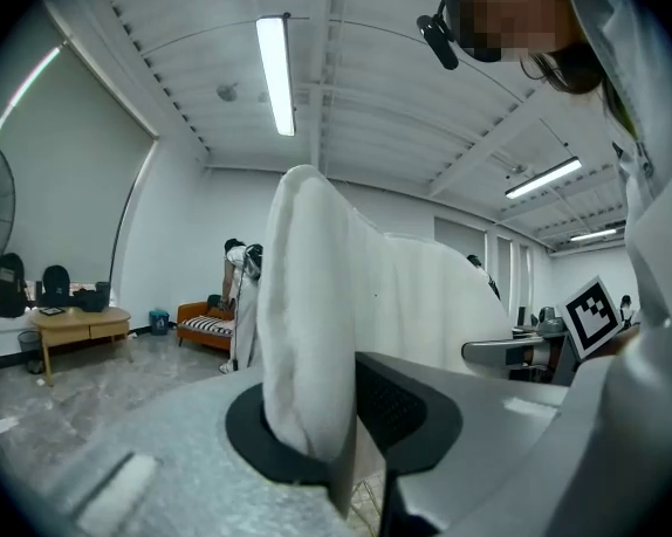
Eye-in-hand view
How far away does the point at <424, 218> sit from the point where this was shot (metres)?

2.879 metres or so.

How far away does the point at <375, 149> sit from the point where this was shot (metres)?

2.121 metres or so.

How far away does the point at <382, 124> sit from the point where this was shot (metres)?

1.680 metres or so.

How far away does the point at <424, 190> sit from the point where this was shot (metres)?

2.717 metres or so.

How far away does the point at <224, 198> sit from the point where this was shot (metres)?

2.499 metres or so.

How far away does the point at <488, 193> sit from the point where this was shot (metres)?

2.440 metres or so.

